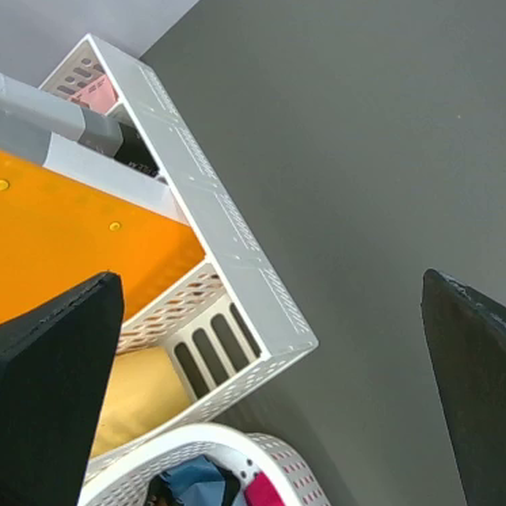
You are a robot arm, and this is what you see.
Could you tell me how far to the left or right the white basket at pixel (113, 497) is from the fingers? left: 125 mm
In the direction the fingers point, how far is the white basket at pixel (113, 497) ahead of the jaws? 18 mm
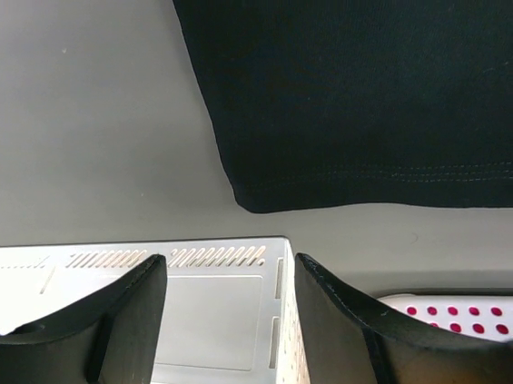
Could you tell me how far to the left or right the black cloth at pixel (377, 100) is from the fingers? right: 55 mm
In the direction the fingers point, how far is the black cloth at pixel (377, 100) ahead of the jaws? 38 mm
